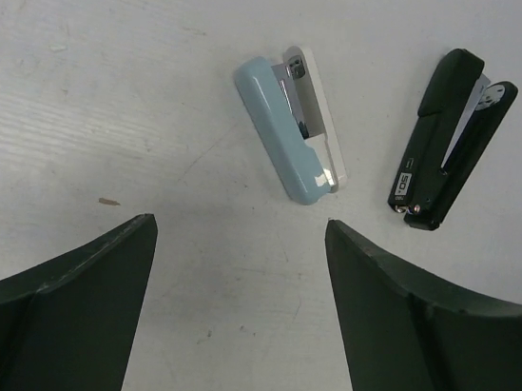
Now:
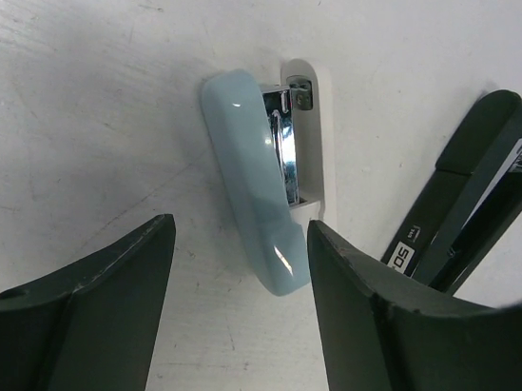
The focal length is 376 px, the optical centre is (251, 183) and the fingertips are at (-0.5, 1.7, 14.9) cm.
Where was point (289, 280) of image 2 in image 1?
[313, 192]
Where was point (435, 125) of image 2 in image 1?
[408, 83]
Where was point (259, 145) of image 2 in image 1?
[278, 107]
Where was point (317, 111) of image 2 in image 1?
[308, 77]
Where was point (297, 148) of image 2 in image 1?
[301, 104]
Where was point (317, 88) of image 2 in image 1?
[305, 62]
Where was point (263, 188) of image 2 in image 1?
[286, 136]
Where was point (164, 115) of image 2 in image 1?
[215, 94]
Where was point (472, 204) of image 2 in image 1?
[449, 135]
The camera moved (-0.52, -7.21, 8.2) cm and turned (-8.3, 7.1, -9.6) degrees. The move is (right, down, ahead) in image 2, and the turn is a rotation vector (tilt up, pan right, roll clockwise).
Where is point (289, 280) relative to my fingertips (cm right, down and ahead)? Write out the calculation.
In image 1: (313, 192)
Lens distortion: small
With the camera's turn undone = (313, 192) rotated by (8.3, -7.1, 9.6) degrees = (268, 144)
Disparity in y = 144 − 280 = -136 px
Pixels from centre = 144 − 183 = -39 px
Depth = (focal length × move down − pixels from centre × move ahead) ÷ disparity = (376 × (-7.21) − (-39) × 8.2) ÷ (-136) = (-2710.96 − (-319.8)) ÷ (-136) = -2391.16 ÷ (-136) = 17.6 cm
Right of the camera = (x − centre x) × depth ÷ focal length = (289 − 251) × 17.6 ÷ 376 = 1.8 cm
Down from the camera = (y − centre y) × depth ÷ focal length = (280 − 183) × 17.6 ÷ 376 = 4.5 cm
From the fingertips = (right, down, depth) − fingertips = (1.8, 4.5, 17.6) − (-0.5, 1.7, 14.9) = (2.3, 2.8, 2.7) cm
Between the fingers? no
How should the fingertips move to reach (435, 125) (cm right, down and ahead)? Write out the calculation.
In image 1: (408, 83)
Lens distortion: small
With the camera's turn undone = (408, 83) rotated by (8.3, -7.1, 9.6) degrees = (380, 53)
Disparity in y = 53 − 125 = -72 px
Pixels from centre = 53 − 183 = -130 px
Depth = (focal length × move down − pixels from centre × move ahead) ÷ disparity = (376 × (-7.21) − (-130) × 8.2) ÷ (-72) = (-2710.96 − (-1066)) ÷ (-72) = -1644.96 ÷ (-72) = 22.8 cm
Right of the camera = (x − centre x) × depth ÷ focal length = (435 − 251) × 22.8 ÷ 376 = 11.2 cm
Down from the camera = (y − centre y) × depth ÷ focal length = (125 − 183) × 22.8 ÷ 376 = -3.5 cm
From the fingertips = (right, down, depth) − fingertips = (11.2, -3.5, 22.8) − (-0.5, 1.7, 14.9) = (11.7, -5.2, 7.9) cm
Between the fingers? no
